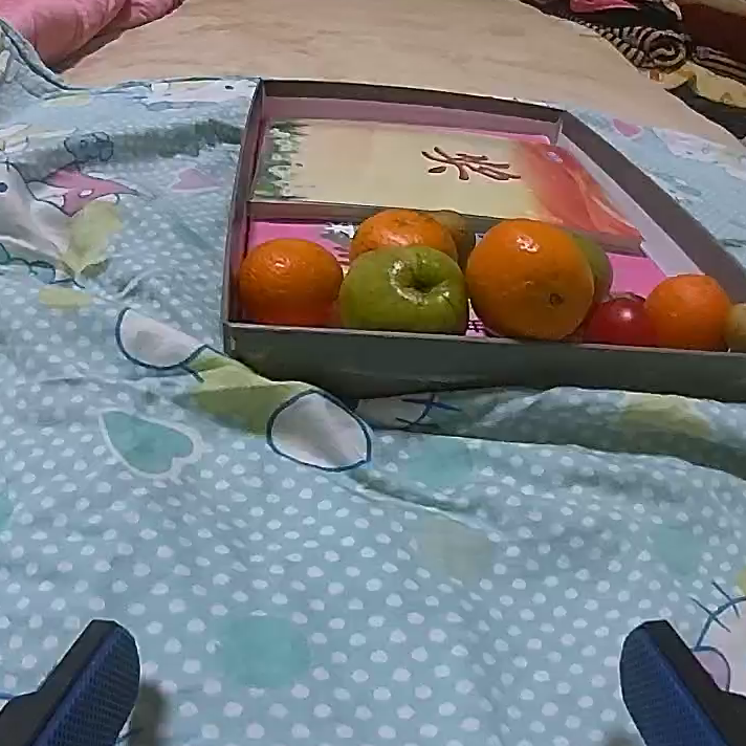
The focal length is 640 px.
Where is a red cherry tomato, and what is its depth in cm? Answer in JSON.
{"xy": [620, 317], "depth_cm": 22.0}
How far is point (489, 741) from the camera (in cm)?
13.4
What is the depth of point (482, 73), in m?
0.627
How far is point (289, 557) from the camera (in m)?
0.160
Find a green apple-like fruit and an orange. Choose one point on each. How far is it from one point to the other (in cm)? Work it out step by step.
Green apple-like fruit: pixel (393, 289), depth ≈ 18.6 cm
Orange: pixel (527, 270), depth ≈ 18.1 cm
Gap in the image plane ≈ 4.0 cm
Depth gap = 18.6 - 18.1 = 0.5 cm
Straight-line distance = √(gap in the image plane² + depth gap²) = √(4.0² + 0.5²) = 4.0 cm
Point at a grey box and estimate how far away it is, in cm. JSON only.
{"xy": [352, 365], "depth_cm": 19.0}
